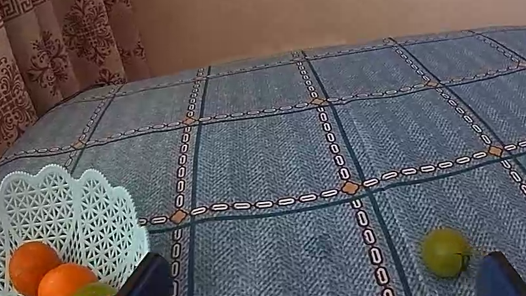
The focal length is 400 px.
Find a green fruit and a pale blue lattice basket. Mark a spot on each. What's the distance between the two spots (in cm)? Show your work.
Green fruit: pixel (446, 251), depth: about 20.9 cm
Pale blue lattice basket: pixel (4, 219), depth: about 22.7 cm
Difference in the image plane: about 30.5 cm
Depth difference = 22.7 - 20.9 = 1.8 cm
Straight-line distance = sqrt(difference in the image plane^2 + depth difference^2) = sqrt(30.5^2 + 1.8^2) = 30.6 cm
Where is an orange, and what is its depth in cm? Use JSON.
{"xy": [30, 263], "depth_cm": 19.5}
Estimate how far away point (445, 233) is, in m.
0.218
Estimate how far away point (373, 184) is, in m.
0.290
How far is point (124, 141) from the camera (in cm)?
35.2
